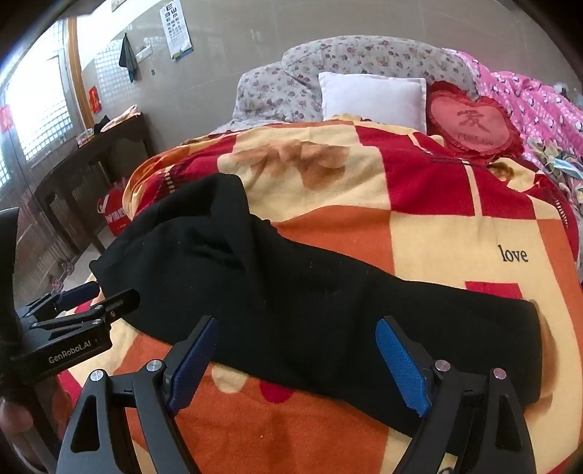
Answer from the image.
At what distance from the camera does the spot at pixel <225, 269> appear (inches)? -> About 9.0 inches.
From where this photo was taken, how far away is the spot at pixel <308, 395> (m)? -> About 0.143 meters.
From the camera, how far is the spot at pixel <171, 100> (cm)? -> About 108.0 centimeters.
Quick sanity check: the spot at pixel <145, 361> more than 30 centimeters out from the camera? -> No.
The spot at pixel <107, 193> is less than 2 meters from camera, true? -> Yes.
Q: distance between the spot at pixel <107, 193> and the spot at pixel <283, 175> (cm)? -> About 167.4 centimeters.
